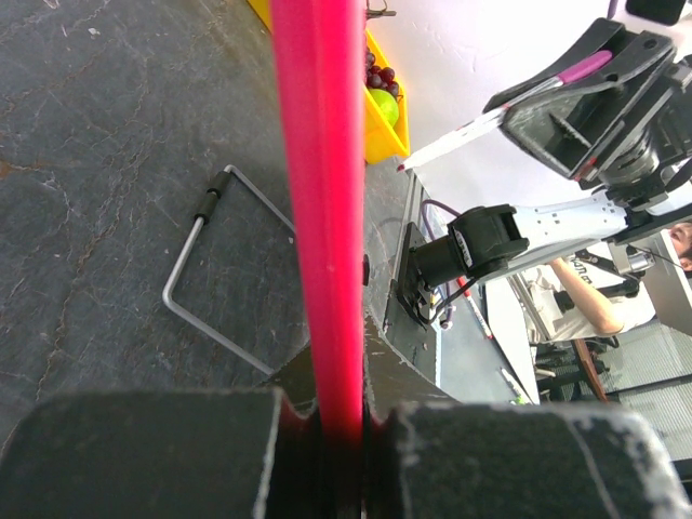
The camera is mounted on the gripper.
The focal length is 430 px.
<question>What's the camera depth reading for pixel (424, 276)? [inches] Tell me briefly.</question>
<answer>23.4 inches from the camera.</answer>
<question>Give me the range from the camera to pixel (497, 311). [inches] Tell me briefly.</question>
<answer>The depth is 40.2 inches.</answer>
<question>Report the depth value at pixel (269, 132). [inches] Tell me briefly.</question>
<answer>About 16.6 inches.</answer>
